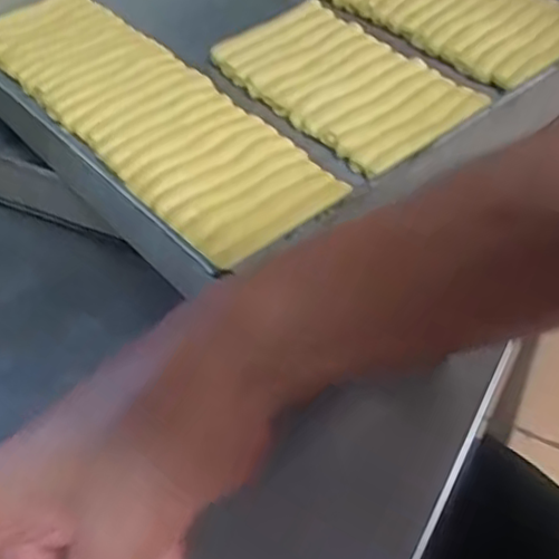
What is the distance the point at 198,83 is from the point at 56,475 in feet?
1.194

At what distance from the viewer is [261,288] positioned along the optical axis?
0.749 feet

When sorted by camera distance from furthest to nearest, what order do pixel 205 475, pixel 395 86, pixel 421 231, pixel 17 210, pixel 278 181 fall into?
pixel 17 210
pixel 395 86
pixel 278 181
pixel 421 231
pixel 205 475

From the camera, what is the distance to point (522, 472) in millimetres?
592

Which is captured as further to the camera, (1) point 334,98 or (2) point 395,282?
(1) point 334,98

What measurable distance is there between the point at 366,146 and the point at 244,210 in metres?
0.091

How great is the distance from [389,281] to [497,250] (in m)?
0.039

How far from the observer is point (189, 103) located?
19.87 inches

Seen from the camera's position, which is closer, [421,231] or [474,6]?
[421,231]

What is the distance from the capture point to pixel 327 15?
57.1 centimetres

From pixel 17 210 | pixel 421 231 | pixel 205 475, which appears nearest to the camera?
pixel 205 475

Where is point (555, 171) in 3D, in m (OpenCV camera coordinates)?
(0.094, -0.037, 0.254)

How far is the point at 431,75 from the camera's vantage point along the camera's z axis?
508 millimetres

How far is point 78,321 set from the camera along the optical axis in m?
0.484

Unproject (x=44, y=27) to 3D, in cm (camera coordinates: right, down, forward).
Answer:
(-18.8, -20.1, 58.4)

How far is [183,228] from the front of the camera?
0.419 m

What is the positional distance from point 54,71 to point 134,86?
6.8 cm

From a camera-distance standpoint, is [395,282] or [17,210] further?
[17,210]

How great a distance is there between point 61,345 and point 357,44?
0.300 metres

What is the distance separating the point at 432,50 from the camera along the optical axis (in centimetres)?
54.7

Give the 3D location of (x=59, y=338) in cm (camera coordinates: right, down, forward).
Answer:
(-14.2, 3.8, 47.6)

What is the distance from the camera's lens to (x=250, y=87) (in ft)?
1.719

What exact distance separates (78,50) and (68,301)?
0.198 meters
